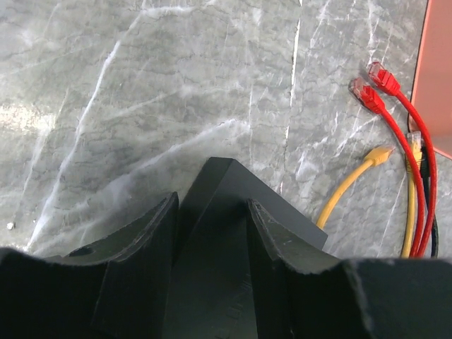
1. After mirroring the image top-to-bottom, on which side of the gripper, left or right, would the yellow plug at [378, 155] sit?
right
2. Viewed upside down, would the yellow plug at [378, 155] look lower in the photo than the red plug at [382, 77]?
no
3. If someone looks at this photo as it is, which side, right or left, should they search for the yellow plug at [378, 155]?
right
